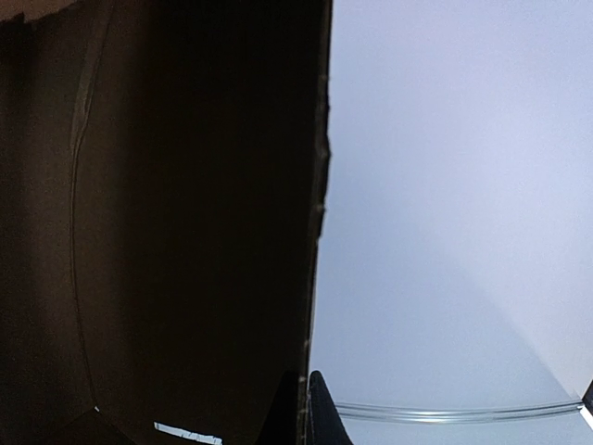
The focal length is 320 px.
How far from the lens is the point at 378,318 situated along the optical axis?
2.246ft

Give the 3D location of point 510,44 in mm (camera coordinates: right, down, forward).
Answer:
(472, -393, 517)

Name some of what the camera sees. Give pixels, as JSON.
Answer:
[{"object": "dark cardboard panel", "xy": [186, 233]}]

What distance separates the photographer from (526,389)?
64.4cm

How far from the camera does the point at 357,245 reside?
26.14 inches

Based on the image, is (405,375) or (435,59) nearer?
(435,59)

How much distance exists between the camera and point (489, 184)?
1.926 feet

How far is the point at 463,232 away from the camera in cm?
61.6

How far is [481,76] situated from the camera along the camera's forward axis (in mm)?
548

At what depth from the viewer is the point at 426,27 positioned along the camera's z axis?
1.803 feet

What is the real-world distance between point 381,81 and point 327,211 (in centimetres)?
29.7

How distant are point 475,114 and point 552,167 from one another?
0.23 meters

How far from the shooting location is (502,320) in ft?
2.06

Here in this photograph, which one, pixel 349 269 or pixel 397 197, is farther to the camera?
pixel 349 269

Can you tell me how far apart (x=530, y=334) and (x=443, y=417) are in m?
0.32

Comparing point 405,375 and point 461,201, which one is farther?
point 405,375

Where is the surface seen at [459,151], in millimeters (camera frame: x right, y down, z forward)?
(335, -143, 589)

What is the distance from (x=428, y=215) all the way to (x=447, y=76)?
300 millimetres
